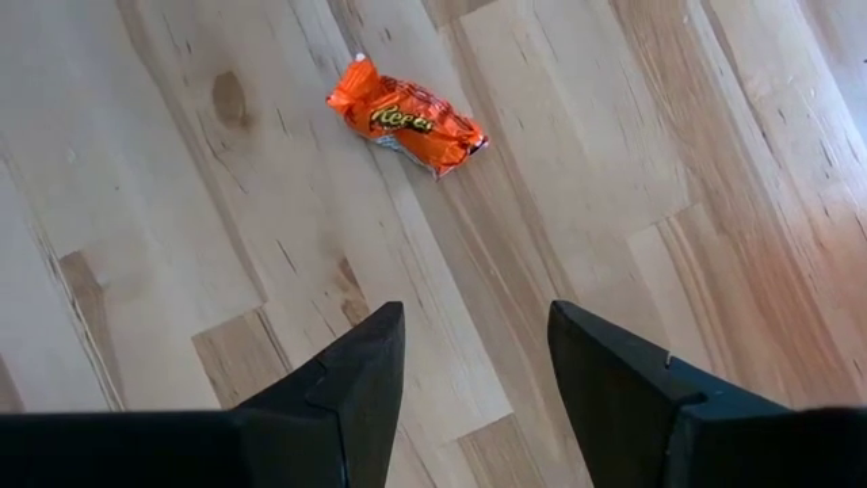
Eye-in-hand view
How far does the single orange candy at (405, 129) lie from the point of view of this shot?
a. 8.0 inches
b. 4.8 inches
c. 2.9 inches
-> a.
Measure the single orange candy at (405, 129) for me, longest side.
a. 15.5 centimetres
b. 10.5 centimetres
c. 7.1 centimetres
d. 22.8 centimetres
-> c.
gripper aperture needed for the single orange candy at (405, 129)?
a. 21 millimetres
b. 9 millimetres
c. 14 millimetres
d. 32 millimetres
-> d.
